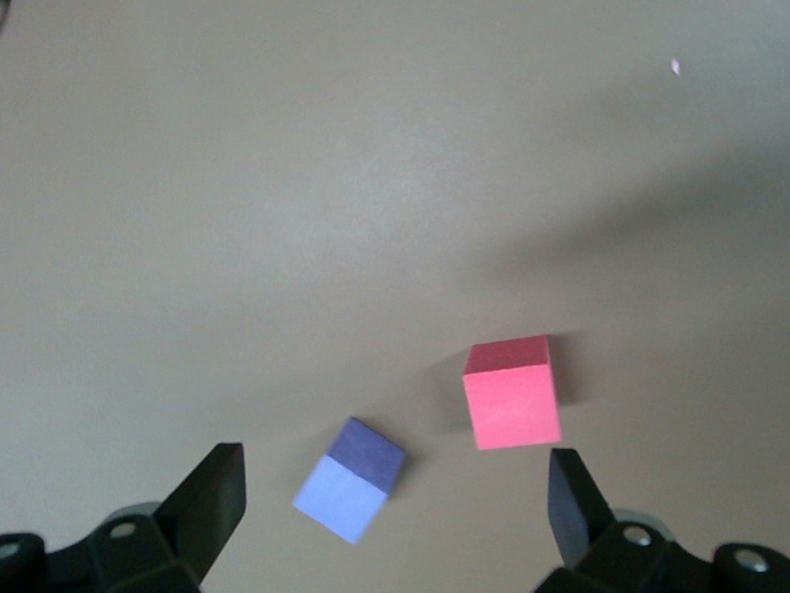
Prompt: Tap the purple block near (x=349, y=480) on its side farthest from the red block near (x=512, y=391). Does it scoot left or right as the camera sees it?
(A) right (B) left
Response: A

Prompt: Is a leftward move in the image the correct choice for getting from the red block near (x=512, y=391) to the purple block near (x=349, y=480)?
(A) yes (B) no
Response: A

